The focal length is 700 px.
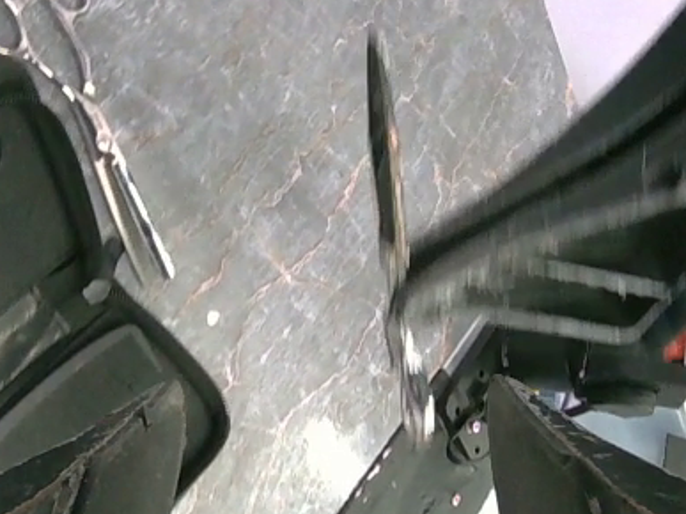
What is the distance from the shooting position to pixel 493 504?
1.735 ft

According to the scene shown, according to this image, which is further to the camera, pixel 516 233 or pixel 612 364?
pixel 612 364

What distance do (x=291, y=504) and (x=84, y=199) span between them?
210mm

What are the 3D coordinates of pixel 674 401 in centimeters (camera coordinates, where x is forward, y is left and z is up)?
(45.3, -22.0, -9.6)

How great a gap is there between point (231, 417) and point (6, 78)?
7.85 inches

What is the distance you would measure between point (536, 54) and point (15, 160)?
1.627 feet

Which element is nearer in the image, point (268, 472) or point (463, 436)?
point (268, 472)

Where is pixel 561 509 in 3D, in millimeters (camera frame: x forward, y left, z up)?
(95, -31, -36)

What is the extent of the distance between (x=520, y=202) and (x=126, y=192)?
7.85 inches

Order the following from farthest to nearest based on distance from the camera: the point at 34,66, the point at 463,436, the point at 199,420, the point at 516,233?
1. the point at 463,436
2. the point at 199,420
3. the point at 34,66
4. the point at 516,233

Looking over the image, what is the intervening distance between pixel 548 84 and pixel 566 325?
0.48 metres

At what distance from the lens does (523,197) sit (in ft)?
0.64

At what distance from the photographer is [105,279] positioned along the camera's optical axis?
0.30 metres

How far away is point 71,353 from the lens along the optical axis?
0.29m

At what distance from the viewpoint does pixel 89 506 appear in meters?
0.09

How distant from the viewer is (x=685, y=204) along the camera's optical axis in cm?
18.4

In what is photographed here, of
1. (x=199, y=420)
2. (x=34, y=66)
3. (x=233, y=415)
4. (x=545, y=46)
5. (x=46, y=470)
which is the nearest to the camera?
(x=46, y=470)

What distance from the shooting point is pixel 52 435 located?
28.2cm

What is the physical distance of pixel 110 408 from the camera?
0.30m

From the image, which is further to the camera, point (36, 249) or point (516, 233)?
point (36, 249)

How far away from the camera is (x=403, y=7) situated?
49.4 centimetres

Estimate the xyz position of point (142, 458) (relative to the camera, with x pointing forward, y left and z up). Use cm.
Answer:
(11.6, 3.4, -3.4)

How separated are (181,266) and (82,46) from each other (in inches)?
4.34
